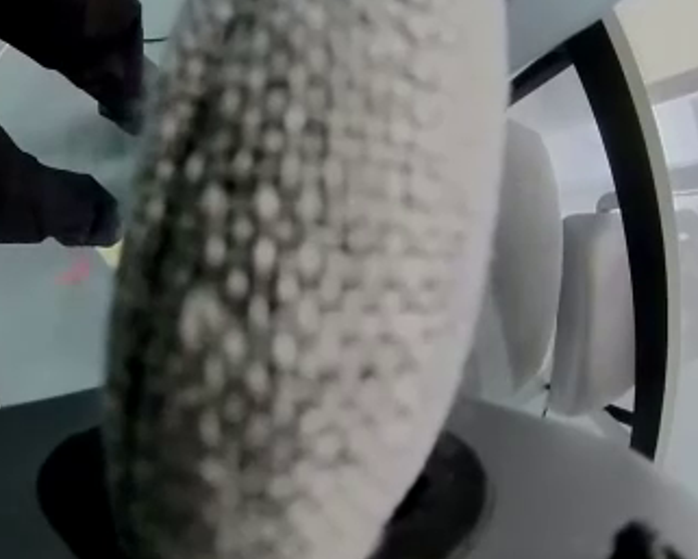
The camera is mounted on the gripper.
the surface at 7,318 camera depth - 592 millimetres.
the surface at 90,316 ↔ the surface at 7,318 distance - 246 millimetres.
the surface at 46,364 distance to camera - 652 millimetres.
